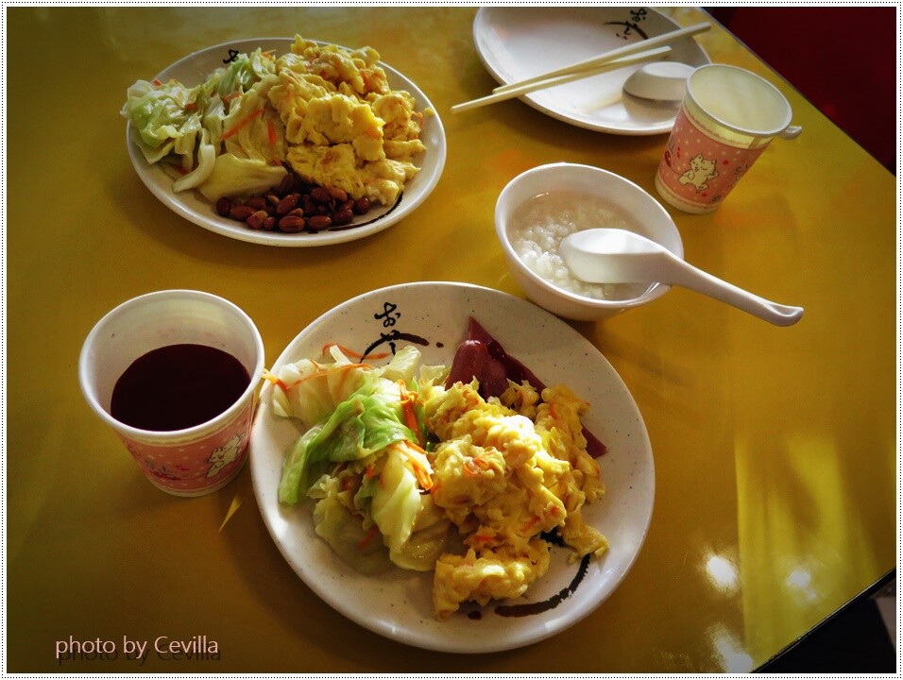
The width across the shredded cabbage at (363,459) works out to 7 cm.
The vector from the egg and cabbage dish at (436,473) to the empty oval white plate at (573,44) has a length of 44 cm.
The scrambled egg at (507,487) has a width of 10 cm.
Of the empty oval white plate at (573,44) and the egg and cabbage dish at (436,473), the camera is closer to the egg and cabbage dish.
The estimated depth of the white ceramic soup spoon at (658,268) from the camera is 52 cm.
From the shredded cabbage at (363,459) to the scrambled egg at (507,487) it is 7 cm.
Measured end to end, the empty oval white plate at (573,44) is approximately 18 cm.
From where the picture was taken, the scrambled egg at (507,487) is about 44 cm away.
